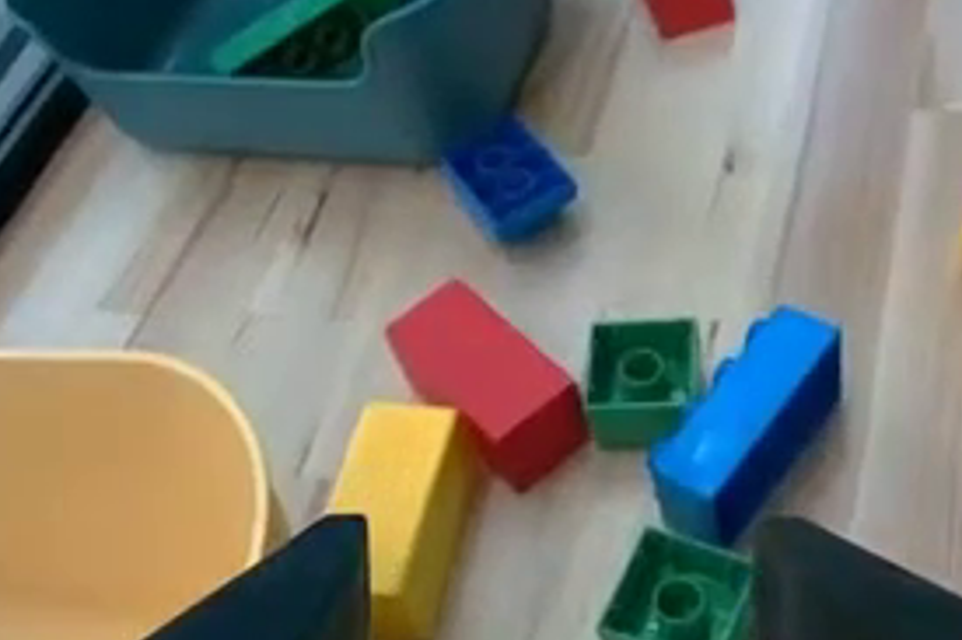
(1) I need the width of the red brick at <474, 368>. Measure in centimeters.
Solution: 3.0 centimeters
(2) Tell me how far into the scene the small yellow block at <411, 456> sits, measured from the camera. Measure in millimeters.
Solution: 327 millimeters
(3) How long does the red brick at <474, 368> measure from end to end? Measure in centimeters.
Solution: 6.7 centimeters
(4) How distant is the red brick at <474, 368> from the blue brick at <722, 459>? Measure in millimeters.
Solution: 82 millimeters
